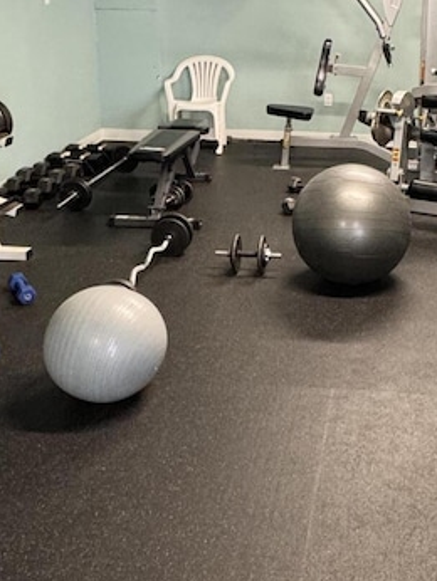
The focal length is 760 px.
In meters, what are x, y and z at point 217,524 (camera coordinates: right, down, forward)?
(0.01, 0.57, 2.08)

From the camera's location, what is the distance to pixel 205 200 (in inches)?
181

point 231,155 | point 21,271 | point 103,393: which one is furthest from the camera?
point 231,155

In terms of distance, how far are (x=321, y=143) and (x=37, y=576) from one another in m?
4.09

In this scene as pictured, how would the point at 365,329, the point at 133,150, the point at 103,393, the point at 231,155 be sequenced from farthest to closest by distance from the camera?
the point at 231,155
the point at 133,150
the point at 365,329
the point at 103,393

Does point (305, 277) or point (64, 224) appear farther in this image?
point (64, 224)

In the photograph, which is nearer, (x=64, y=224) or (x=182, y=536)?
(x=182, y=536)

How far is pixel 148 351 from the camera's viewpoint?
2.50 m

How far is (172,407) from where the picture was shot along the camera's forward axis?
258 cm

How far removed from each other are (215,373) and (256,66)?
3.58 meters

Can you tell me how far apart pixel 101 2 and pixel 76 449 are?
422 cm

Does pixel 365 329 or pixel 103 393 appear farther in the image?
pixel 365 329

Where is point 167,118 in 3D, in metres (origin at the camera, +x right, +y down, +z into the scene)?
(-0.40, -1.34, 5.87)

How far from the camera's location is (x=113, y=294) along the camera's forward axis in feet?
8.31

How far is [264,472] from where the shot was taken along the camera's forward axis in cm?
225

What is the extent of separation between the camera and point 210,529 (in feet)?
6.77

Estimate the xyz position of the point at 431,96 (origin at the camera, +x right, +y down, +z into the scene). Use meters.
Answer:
(1.15, -1.05, 3.93)

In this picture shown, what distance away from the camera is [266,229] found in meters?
4.10

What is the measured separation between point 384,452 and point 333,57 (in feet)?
13.0

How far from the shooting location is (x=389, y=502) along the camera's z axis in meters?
2.10

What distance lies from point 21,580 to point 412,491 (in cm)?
98

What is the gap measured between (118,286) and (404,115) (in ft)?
7.82

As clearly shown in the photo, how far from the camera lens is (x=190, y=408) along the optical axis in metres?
2.56
